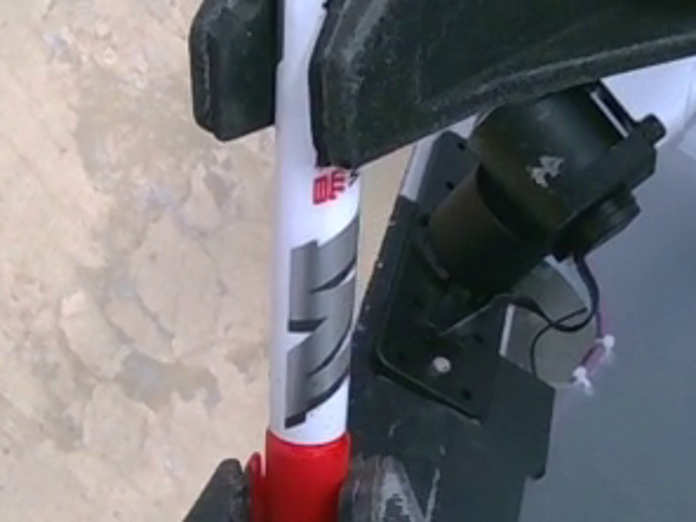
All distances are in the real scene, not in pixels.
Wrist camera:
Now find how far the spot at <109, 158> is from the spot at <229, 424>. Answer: Approx. 150 millimeters
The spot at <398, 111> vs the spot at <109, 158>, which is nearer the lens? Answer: The spot at <398, 111>
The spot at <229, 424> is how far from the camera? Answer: Approx. 457 millimeters
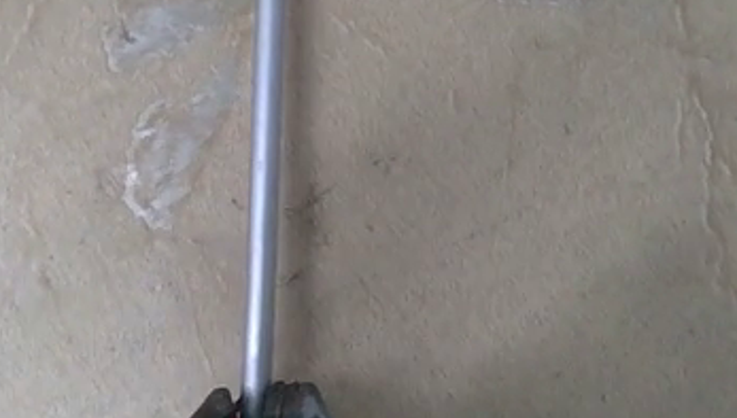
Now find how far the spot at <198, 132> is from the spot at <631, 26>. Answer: Approx. 78 millimeters
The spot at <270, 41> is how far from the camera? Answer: Approx. 157 millimeters
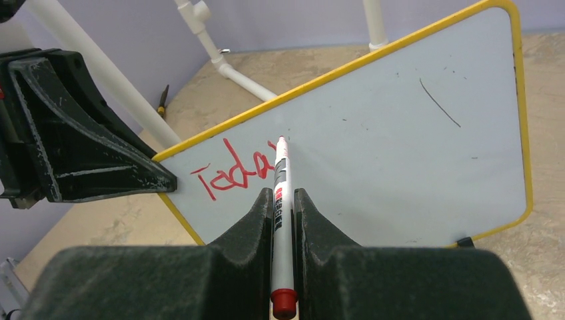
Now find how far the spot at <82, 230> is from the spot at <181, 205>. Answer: Approx. 461 millimeters
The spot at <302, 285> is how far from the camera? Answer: Approx. 95 millimeters
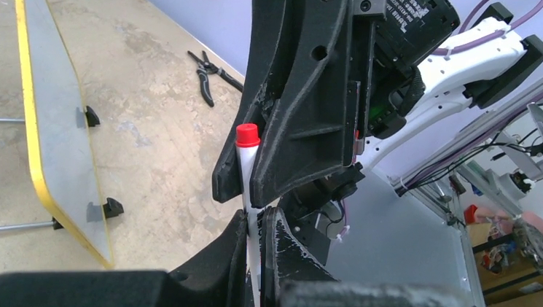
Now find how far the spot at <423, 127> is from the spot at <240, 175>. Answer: Approx. 428 millimeters
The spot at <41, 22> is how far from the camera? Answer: Approx. 286 millimeters
